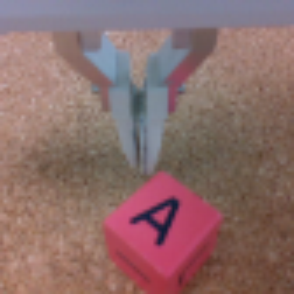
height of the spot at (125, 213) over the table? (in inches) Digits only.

1.4

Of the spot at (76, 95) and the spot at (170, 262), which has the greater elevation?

spot at (170, 262)

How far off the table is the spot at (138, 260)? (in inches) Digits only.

1.2

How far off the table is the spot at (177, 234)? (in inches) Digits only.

1.4

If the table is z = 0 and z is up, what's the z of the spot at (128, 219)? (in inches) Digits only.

1.4

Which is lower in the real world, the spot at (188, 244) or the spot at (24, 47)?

spot at (24, 47)

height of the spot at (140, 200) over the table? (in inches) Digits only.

1.4

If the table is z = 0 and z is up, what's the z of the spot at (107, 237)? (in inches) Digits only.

1.0

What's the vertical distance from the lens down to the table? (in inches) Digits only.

6.5

